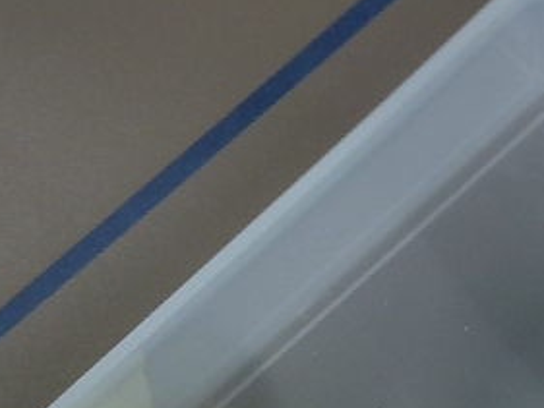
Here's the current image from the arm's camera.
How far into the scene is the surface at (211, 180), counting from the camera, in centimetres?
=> 37.4 centimetres
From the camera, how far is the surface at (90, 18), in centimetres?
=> 39.9 centimetres
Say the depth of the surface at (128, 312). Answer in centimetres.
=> 38.2 centimetres
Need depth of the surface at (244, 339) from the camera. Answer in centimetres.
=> 34.4 centimetres
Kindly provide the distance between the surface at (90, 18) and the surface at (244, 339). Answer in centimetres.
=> 15.7 centimetres
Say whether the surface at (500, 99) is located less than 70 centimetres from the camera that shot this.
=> Yes
